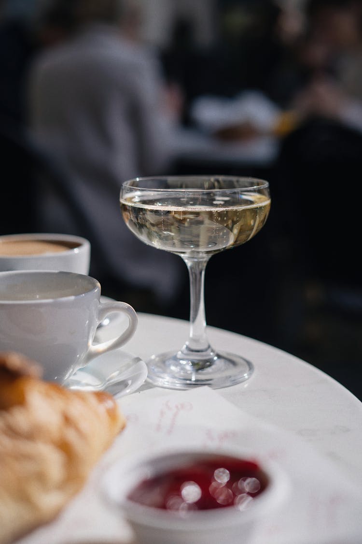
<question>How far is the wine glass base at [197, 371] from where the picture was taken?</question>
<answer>approximately 0.605 m</answer>
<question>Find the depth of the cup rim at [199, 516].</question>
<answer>approximately 0.394 m</answer>
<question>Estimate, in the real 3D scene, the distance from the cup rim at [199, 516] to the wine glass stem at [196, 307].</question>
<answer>approximately 0.243 m</answer>
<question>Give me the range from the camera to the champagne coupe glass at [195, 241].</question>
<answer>approximately 0.602 m</answer>
